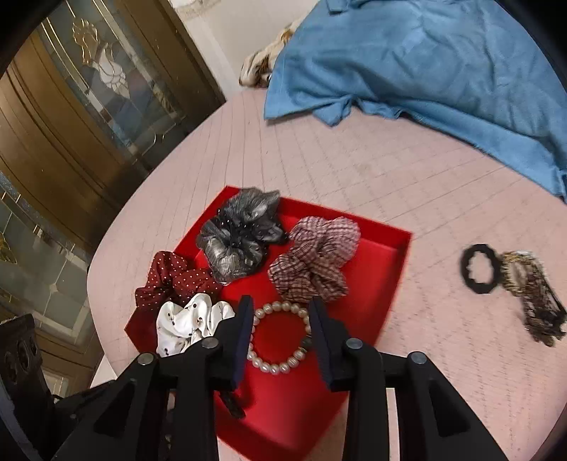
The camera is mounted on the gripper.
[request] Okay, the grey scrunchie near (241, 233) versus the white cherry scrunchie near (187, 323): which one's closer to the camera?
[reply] The white cherry scrunchie.
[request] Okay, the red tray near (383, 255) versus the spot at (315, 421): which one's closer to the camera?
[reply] The spot at (315, 421).
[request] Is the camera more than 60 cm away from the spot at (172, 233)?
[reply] No
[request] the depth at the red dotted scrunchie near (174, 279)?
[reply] Close to 21.1 cm.
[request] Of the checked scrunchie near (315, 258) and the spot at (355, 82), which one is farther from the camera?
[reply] The spot at (355, 82), by depth.
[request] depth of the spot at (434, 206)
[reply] Maybe 20.8 cm.
